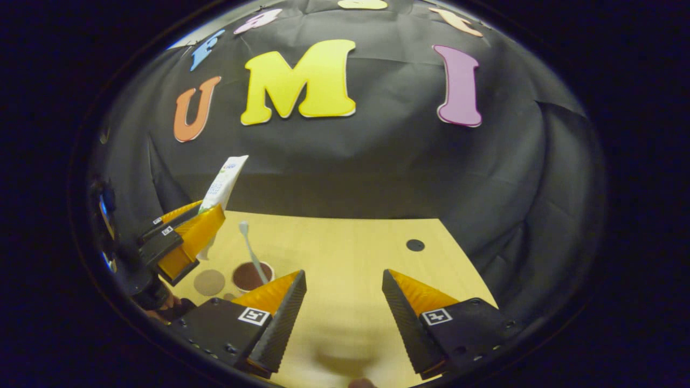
The coaster at pixel (209, 282) appears at a camera distance of 26.7 cm.
The estimated depth of pixel (202, 188) from the camera is 52.5 cm.
The estimated depth of the cup at pixel (250, 276) from the camera is 23.8 cm.
From the lens, pixel (422, 310) is about 7.7 cm away.
The desk at pixel (345, 242) has a depth from the camera of 42.5 cm.
Measured from the camera, pixel (271, 192) is 50.5 cm away.
